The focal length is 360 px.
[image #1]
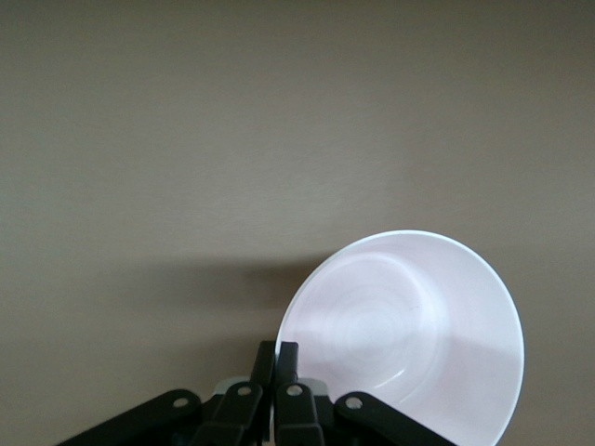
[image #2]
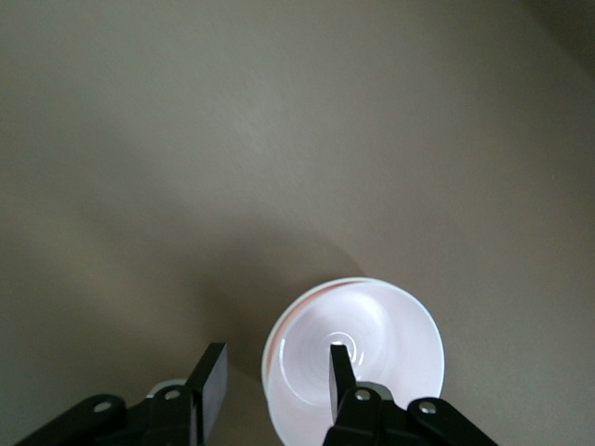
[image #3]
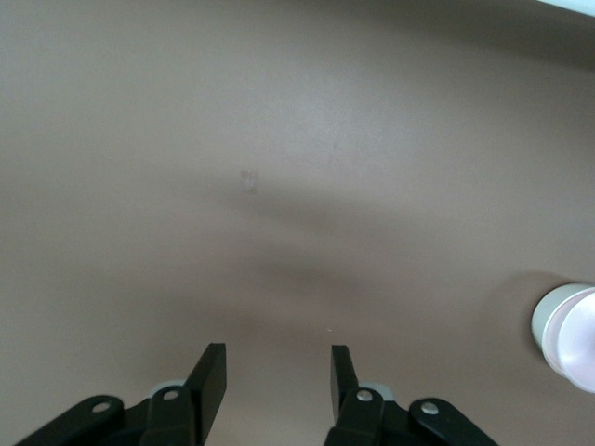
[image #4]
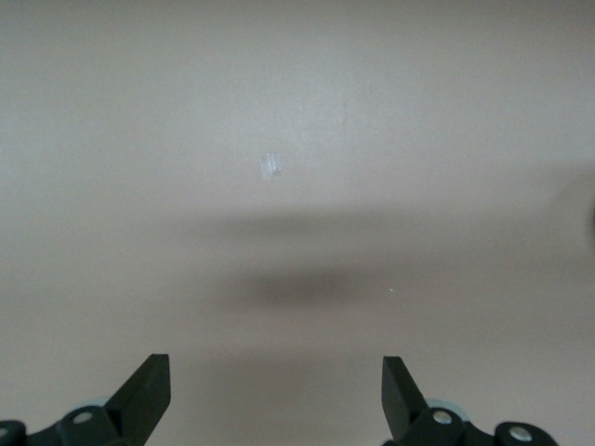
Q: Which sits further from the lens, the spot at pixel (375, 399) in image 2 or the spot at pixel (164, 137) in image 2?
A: spot at pixel (164, 137) in image 2
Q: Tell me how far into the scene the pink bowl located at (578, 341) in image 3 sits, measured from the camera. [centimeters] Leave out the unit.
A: 42.5
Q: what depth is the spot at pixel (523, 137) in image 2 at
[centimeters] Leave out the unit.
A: 27.5
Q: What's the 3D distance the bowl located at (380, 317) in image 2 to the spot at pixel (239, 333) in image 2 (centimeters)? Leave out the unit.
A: 10.2
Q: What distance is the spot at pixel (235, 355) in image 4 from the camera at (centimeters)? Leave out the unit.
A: 48.1
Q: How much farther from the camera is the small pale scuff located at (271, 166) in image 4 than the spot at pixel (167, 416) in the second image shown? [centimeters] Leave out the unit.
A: 33.4
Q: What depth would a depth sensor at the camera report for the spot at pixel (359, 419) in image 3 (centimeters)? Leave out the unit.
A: 10.2
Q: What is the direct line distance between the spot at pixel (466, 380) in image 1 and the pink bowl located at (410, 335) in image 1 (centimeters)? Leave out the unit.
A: 3.7
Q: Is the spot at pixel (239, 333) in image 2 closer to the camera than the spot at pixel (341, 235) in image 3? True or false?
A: true
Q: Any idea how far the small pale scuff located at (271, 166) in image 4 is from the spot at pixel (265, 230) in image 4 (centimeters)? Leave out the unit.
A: 7.9
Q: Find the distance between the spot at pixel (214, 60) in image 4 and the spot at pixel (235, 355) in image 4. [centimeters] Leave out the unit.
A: 37.0
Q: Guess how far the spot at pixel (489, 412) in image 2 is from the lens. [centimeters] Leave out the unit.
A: 29.1
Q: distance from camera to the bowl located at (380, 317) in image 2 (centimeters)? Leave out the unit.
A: 24.8
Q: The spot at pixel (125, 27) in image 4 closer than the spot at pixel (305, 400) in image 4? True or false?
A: true
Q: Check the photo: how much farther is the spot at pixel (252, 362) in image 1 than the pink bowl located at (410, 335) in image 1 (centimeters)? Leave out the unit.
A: 4.0
